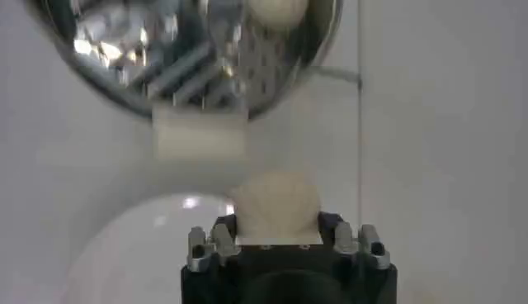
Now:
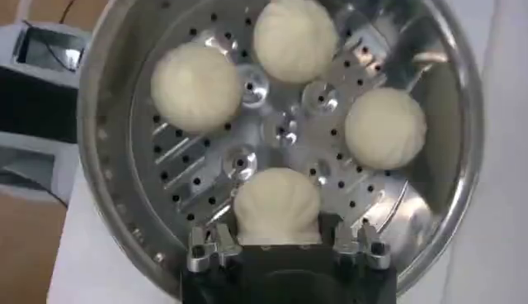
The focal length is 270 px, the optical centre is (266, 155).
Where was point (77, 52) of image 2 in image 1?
out of view
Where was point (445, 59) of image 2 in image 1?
out of view
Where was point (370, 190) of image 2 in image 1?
[275, 52]
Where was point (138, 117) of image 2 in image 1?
out of view
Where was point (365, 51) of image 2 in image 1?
out of view
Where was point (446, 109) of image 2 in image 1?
out of view
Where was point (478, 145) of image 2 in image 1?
out of view
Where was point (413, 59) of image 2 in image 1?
out of view
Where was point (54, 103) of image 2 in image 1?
out of view
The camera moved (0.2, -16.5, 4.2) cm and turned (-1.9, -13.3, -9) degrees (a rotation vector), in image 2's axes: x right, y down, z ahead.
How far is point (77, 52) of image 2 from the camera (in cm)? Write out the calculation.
In image 1: out of view, so can't triangulate
Depth ≈ 91.1 cm
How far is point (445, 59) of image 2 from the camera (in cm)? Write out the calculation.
In image 1: out of view, so can't triangulate
Depth ≈ 21.6 cm
